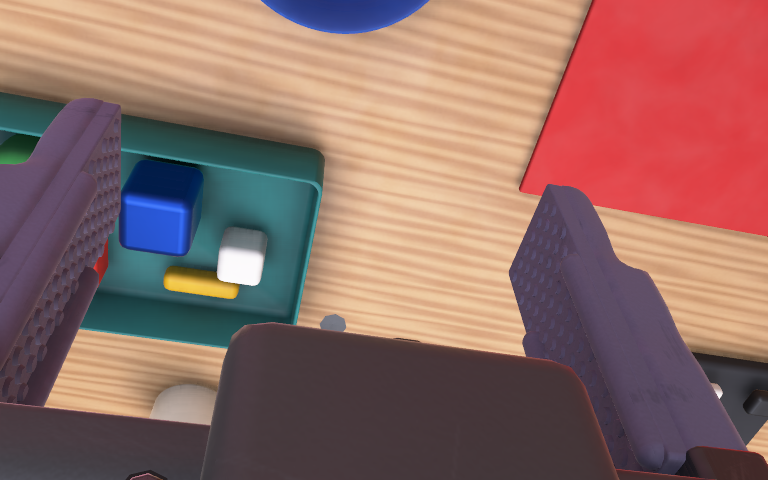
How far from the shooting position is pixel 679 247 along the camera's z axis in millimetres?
564

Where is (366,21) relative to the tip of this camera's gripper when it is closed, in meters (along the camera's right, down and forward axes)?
(0.001, -0.119, 0.242)

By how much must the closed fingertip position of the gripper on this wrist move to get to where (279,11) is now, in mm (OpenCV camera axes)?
(-49, -122, 232)

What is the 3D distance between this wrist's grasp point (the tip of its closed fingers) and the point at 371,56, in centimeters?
32.4

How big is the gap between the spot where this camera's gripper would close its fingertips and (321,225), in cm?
38.4

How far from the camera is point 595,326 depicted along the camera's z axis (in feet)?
0.40

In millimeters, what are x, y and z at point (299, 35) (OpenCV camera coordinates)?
(-56, -136, 450)

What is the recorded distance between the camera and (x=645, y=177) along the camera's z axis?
0.52m

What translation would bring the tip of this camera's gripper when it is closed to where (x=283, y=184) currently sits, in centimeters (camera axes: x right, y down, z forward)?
(-6.5, -3.2, 35.6)

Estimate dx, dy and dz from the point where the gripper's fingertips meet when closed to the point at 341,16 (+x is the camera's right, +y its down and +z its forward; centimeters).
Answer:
(-1.4, -12.3, 24.6)

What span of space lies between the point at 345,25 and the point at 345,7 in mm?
18

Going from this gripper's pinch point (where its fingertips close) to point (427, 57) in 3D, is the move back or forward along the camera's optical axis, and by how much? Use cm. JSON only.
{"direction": "forward", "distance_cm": 30.4}

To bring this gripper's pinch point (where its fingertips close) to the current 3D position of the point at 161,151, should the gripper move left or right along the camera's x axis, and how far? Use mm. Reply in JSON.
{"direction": "left", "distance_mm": 135}

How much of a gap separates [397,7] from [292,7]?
6.2cm

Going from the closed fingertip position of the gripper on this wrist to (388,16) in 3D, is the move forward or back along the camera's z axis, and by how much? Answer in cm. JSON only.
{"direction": "forward", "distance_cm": 24.0}

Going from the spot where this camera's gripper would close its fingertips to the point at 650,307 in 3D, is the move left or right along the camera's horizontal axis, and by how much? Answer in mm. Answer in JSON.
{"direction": "right", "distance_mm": 61}

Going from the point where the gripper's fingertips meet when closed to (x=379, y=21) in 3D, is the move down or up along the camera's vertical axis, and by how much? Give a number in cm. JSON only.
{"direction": "up", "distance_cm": 11.8}

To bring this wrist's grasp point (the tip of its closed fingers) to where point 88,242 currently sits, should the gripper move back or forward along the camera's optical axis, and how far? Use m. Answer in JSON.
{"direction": "back", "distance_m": 0.028}

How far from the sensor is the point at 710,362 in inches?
24.60
